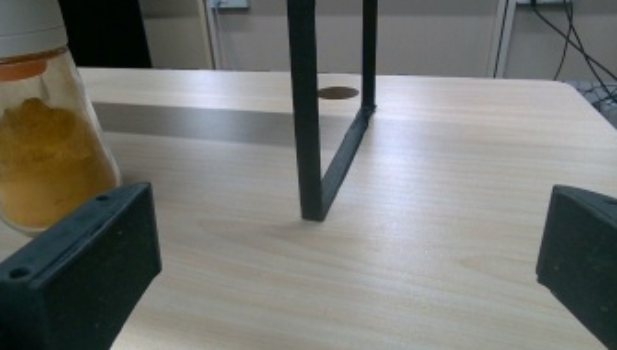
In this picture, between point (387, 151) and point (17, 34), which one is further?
point (387, 151)

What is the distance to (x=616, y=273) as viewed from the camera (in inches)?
2.90

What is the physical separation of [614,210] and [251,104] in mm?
474

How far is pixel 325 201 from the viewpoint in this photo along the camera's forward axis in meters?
0.29

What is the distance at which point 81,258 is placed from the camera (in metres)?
0.06

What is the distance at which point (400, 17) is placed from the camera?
1.41m

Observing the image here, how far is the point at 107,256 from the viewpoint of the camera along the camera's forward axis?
7.1 cm

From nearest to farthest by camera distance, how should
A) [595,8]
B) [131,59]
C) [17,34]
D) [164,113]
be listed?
[17,34], [164,113], [595,8], [131,59]

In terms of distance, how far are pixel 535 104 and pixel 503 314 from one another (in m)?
0.36

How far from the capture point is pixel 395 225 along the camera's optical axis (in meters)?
0.27

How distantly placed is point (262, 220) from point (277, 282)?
0.07 m

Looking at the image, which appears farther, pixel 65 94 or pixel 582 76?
pixel 582 76

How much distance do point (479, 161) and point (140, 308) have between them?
0.29m

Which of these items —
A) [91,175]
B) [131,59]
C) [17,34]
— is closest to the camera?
[17,34]

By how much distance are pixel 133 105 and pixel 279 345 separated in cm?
44.0

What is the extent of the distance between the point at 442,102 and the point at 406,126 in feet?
0.33

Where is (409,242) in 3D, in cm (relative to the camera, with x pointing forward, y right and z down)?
(25.8, 6.5, 4.3)

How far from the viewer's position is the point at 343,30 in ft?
4.88

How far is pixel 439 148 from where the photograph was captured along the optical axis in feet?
1.25

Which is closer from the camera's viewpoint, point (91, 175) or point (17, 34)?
point (17, 34)

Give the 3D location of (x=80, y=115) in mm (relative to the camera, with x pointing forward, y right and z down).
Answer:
(261, -150, -39)

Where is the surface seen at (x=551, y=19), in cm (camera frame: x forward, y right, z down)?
(126.8, 78.2, -50.1)

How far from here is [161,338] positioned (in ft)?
0.65
